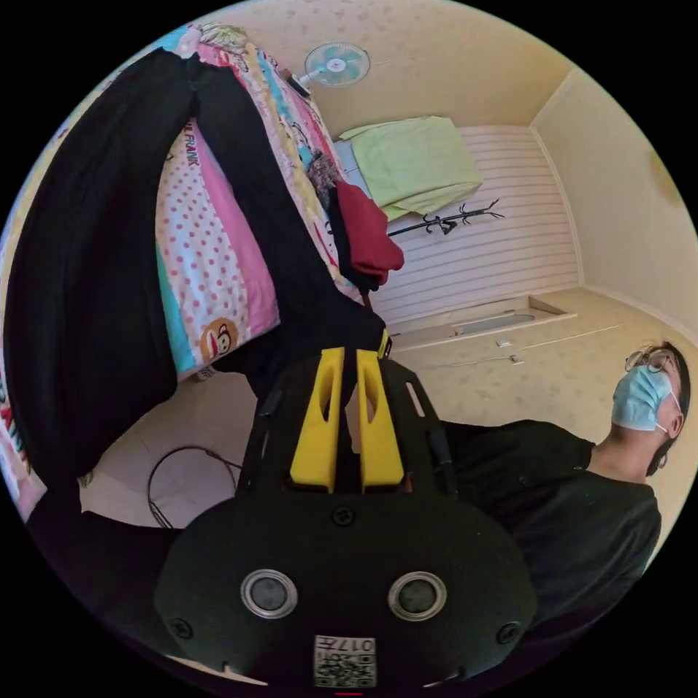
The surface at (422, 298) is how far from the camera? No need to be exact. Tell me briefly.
About 2.1 m.
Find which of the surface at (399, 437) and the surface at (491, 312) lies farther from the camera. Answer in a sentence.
I'd go with the surface at (491, 312).
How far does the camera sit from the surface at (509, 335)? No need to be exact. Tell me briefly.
1.2 m or so.
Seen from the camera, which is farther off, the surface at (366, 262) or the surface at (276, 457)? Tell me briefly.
the surface at (366, 262)
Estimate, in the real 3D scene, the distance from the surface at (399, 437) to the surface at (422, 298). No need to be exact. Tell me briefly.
Just about 2.3 m.
